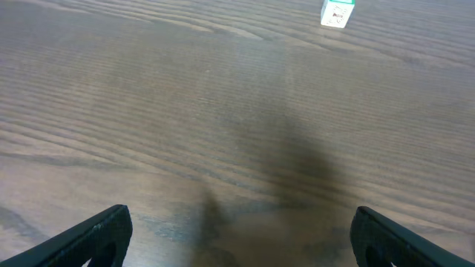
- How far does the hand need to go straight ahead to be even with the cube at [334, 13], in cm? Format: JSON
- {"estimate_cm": 24.8}
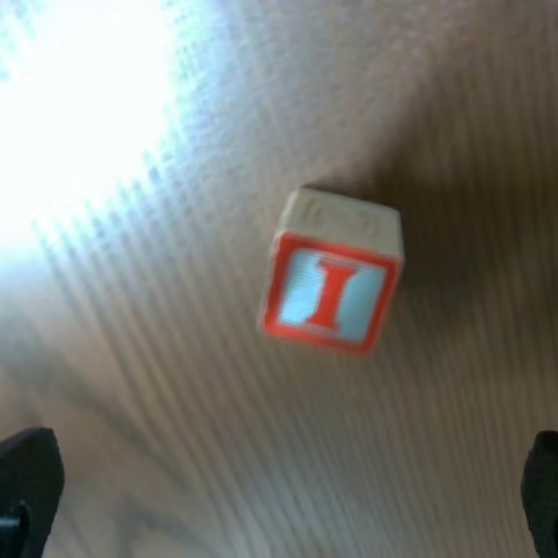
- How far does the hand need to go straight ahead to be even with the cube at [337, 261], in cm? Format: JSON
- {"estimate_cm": 3.8}
